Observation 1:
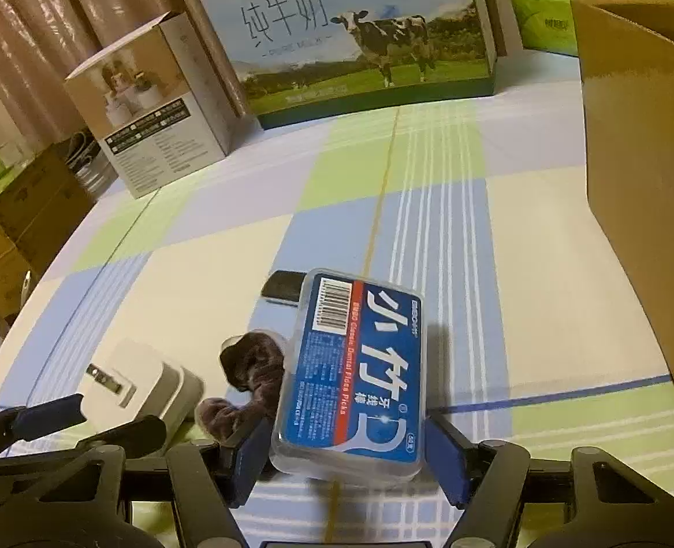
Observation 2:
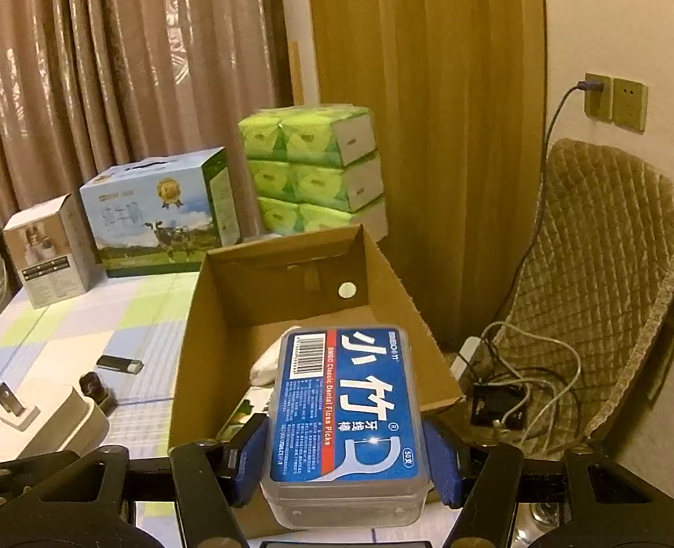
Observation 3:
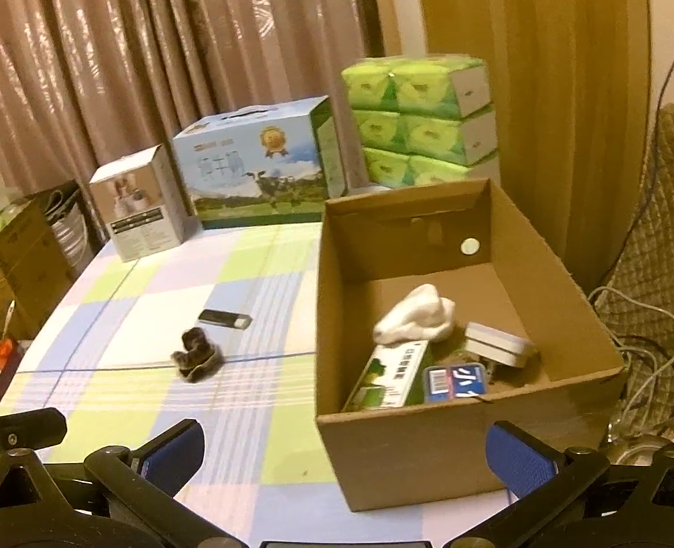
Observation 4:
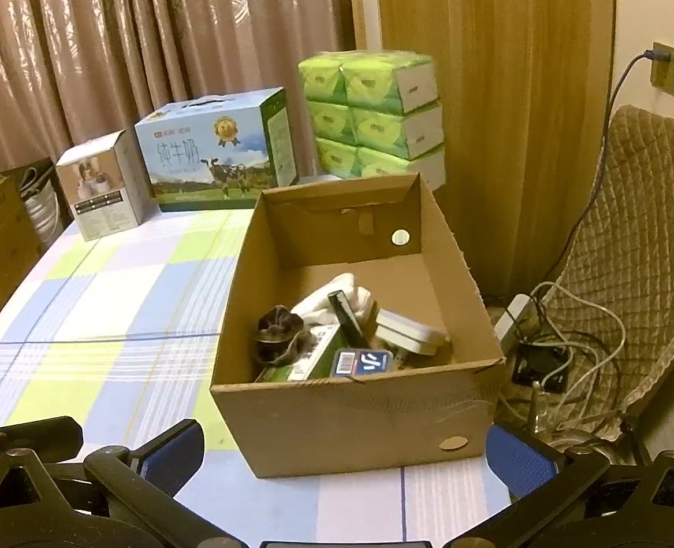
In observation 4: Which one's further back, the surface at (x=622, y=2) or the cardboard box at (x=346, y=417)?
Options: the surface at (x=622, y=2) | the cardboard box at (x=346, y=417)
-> the surface at (x=622, y=2)
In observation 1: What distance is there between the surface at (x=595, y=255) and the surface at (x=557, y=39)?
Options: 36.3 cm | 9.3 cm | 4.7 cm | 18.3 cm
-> 36.3 cm
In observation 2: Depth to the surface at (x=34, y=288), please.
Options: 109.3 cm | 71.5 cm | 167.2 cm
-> 71.5 cm
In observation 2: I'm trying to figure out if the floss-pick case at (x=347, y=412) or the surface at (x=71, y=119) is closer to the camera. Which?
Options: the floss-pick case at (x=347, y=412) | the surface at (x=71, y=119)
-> the floss-pick case at (x=347, y=412)
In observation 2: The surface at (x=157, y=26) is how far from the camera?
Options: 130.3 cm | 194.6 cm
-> 130.3 cm
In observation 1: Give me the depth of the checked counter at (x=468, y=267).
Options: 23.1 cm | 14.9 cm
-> 23.1 cm
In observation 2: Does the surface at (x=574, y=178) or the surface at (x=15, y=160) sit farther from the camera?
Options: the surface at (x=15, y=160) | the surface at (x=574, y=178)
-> the surface at (x=15, y=160)
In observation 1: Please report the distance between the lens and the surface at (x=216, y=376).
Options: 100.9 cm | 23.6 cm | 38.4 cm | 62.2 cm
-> 23.6 cm
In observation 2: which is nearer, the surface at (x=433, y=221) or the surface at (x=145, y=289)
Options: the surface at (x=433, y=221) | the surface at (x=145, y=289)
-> the surface at (x=145, y=289)
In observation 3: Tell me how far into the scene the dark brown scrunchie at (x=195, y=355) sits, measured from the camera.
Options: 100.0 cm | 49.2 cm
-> 49.2 cm
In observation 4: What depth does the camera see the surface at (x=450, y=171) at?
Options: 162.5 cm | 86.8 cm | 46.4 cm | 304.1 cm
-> 86.8 cm
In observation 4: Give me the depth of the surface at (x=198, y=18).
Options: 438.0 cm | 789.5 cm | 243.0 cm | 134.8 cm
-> 134.8 cm
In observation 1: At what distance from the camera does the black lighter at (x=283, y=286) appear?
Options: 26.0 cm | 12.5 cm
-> 26.0 cm
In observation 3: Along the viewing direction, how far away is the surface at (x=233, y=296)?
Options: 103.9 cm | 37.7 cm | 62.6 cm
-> 62.6 cm
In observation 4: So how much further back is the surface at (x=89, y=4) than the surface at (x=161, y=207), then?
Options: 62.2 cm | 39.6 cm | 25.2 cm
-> 39.6 cm
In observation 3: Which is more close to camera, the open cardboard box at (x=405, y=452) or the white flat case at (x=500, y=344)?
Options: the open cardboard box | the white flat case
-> the open cardboard box
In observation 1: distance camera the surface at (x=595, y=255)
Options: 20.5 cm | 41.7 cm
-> 20.5 cm
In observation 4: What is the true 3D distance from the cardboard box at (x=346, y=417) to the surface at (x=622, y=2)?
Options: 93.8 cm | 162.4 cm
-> 93.8 cm
